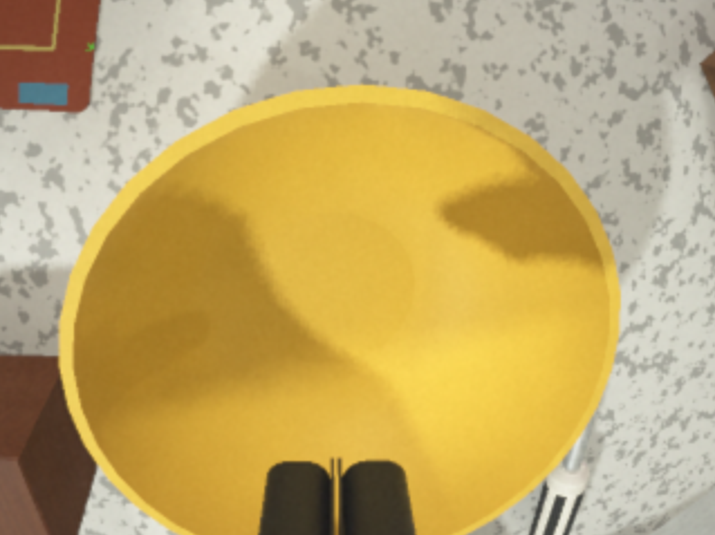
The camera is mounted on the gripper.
For the bowl located at 339,312 and the spot at 518,507, which is farther from the camera? Reply in plain English. The spot at 518,507 is farther.
the depth at the spot at 669,533? Reply in plain English. About 186.7 centimetres.
Between the spot at 467,233 and the screwdriver located at 561,500, how much farther out is the latter? Reply in plain English. 4.7 centimetres, approximately.
What's the range from the camera to the spot at 532,276? Reply in plain English. I'd say 13.8 centimetres.
What's the camera's distance to the spot at 296,121? Reply in plain English. Maybe 11.1 centimetres.
